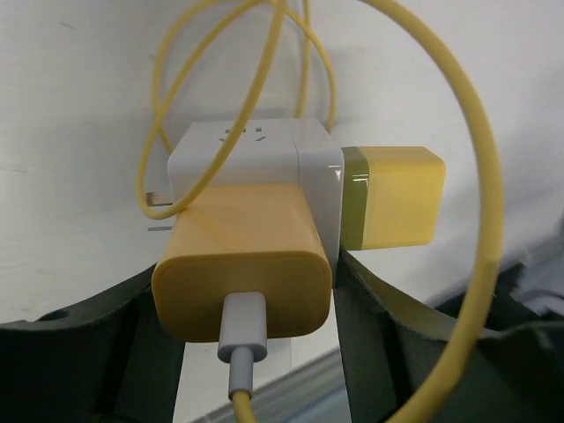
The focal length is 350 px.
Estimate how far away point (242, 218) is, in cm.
9.5
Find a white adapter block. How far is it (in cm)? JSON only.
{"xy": [277, 150], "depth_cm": 11.5}
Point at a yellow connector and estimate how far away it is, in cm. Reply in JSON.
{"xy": [392, 189], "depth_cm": 13.5}
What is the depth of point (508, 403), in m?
0.039
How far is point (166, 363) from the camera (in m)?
0.101
